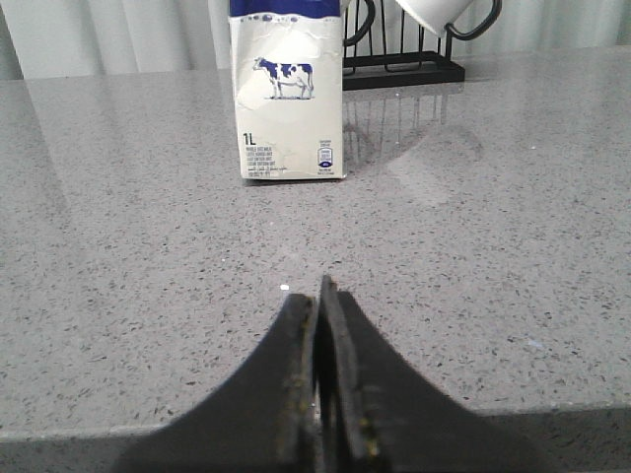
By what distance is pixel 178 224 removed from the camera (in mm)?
307

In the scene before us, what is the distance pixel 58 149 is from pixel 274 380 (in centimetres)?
44.4

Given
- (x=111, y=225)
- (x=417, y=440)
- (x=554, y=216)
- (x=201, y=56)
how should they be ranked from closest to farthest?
1. (x=417, y=440)
2. (x=554, y=216)
3. (x=111, y=225)
4. (x=201, y=56)

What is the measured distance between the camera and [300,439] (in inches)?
2.45

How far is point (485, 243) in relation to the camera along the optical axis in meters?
0.267

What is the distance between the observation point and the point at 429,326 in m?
0.211

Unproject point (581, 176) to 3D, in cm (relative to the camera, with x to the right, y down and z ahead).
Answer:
(18.2, -2.6, 33.5)

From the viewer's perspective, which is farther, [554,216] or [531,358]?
[554,216]

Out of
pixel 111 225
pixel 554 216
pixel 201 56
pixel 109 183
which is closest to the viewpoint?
pixel 554 216

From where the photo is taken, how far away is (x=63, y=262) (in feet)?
0.901

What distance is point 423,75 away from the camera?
0.584m

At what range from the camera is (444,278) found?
0.792 ft

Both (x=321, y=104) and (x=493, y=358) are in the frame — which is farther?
(x=321, y=104)

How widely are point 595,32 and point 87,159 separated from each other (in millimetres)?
756

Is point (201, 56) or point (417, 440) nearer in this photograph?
point (417, 440)

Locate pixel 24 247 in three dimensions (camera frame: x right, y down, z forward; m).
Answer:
(-0.175, 0.020, 0.292)

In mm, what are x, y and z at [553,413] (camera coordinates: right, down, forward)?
(83, 70, 171)

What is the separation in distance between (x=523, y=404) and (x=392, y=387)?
0.125 metres

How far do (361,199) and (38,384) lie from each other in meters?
0.206

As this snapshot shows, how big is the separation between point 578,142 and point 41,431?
0.402 meters

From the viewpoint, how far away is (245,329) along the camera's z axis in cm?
21.6

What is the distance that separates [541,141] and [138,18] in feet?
1.906

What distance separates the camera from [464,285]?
9.28 inches
